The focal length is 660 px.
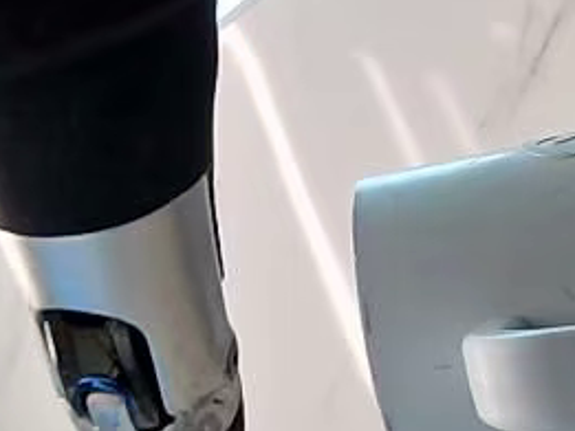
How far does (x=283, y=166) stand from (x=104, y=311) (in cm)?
80.2

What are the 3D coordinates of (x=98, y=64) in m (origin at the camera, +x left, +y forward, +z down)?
(0.014, 0.050, -0.012)

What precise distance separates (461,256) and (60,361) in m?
0.065

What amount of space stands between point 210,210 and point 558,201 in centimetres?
5.9

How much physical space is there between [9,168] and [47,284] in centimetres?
1.6

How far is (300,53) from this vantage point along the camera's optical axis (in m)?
0.871

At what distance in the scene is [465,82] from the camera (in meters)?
0.778

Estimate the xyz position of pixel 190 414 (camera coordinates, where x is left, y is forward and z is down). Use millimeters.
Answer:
(12, 80, 24)

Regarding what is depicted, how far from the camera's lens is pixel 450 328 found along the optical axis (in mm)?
110

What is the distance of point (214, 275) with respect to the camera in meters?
0.075

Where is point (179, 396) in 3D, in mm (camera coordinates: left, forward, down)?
(13, 78, 21)

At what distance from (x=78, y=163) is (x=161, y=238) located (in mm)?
13

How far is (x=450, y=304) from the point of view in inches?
4.34

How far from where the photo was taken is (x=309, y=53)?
2.844 ft

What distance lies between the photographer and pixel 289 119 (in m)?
0.868

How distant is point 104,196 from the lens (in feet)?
0.194

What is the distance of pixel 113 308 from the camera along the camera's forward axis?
69 millimetres
